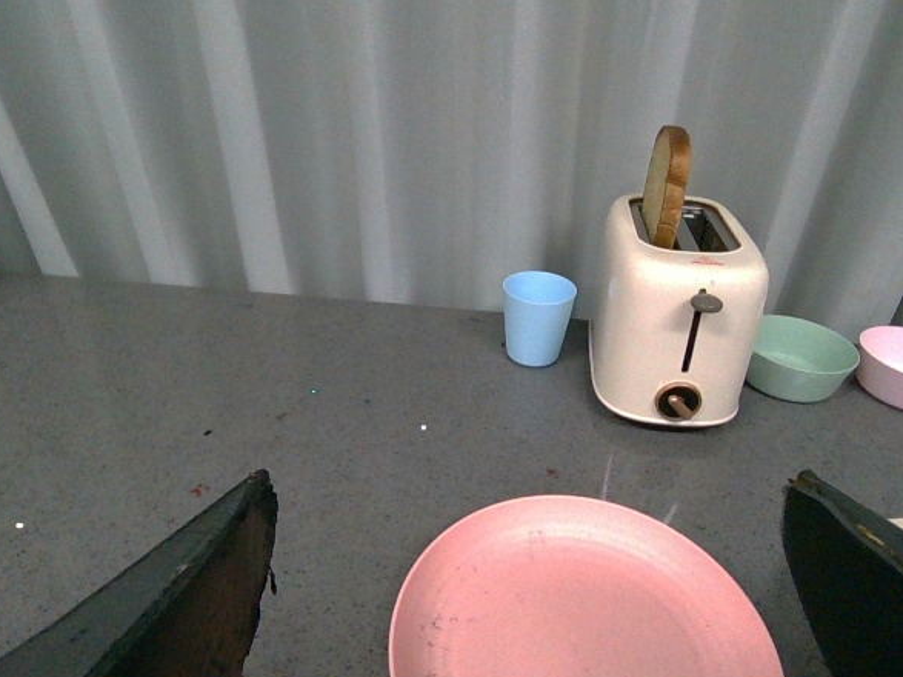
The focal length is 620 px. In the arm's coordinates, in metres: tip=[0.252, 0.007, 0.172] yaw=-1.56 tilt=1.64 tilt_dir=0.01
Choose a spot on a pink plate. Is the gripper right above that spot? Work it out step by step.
Pink plate: pixel (588, 623)
Spot straight below the gripper: below the picture
Error right in the picture ≈ 0.075 m
Error up in the picture ≈ 0.198 m
Picture right, in the arm's axes = (cos(yaw), sin(yaw)) = (cos(-1.56), sin(-1.56)) = (0.011, -1.000)
Picture up, in the arm's axes = (-sin(yaw), cos(yaw)) = (1.000, 0.011)
Move = error right × picture right + error up × picture up = 0.075 × (0.011, -1.000) + 0.198 × (1.000, 0.011) = (0.199, -0.073) m
Target = tip + move = (0.252, 0.007) + (0.199, -0.073) = (0.451, -0.066) m
Distance to move = √(0.199² + (-0.073)²) = 0.212 m
Lined up (within 0.02 m)? 0.212 ≥ 0.02, so no
